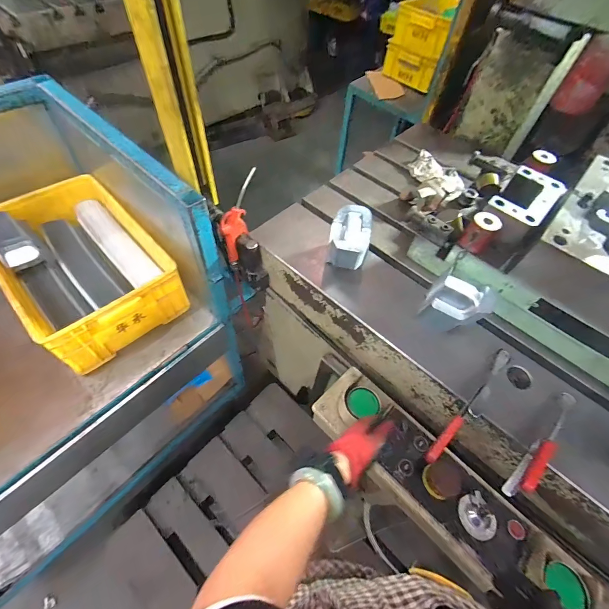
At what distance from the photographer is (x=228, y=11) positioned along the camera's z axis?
6.563 feet

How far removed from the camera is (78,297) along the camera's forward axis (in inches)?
31.53

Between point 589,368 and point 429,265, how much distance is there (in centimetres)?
35.2

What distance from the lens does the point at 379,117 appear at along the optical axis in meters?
1.397

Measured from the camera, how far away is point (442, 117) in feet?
3.792

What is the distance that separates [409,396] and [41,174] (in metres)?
1.320

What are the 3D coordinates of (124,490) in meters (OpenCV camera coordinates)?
(-0.626, 0.647, 1.112)

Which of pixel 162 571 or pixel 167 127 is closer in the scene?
pixel 167 127

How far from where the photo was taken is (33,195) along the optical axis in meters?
0.871

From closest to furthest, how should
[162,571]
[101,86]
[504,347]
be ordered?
[504,347] → [162,571] → [101,86]

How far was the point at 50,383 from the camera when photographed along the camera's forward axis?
86.6cm

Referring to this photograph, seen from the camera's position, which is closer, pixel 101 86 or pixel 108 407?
pixel 108 407

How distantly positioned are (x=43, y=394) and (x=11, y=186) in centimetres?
67.1

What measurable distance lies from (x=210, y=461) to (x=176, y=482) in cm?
13.1

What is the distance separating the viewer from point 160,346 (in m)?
0.868

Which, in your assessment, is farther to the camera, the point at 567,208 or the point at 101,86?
the point at 101,86

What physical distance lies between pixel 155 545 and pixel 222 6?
9.114 ft

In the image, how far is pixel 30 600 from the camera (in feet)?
3.176

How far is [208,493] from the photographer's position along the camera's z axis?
114.9 centimetres

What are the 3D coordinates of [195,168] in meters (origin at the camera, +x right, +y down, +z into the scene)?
(-0.207, -0.257, 0.604)

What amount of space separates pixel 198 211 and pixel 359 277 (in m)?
0.358

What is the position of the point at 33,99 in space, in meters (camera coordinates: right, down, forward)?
(-0.649, -0.491, 0.766)

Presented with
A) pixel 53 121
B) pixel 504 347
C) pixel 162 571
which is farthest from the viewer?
pixel 162 571
